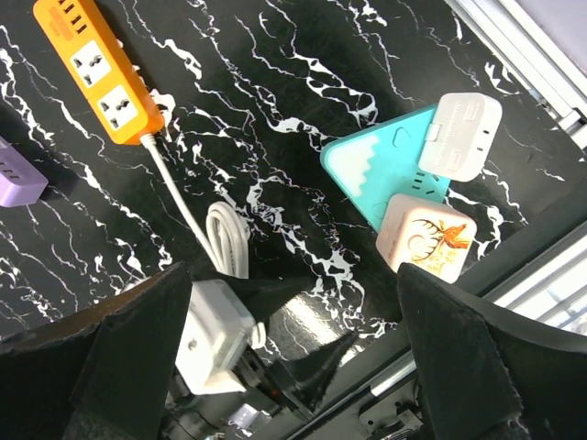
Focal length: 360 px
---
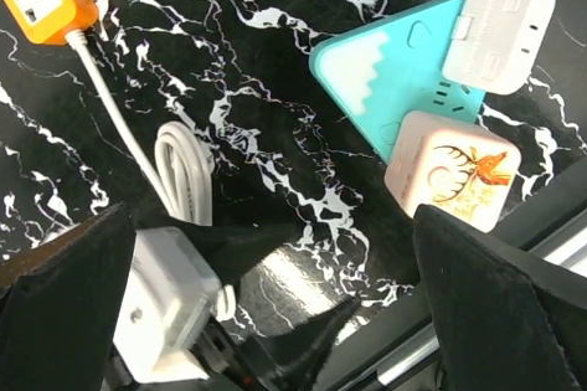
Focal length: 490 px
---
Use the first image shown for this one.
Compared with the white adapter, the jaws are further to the left in the image.
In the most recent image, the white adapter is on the right.
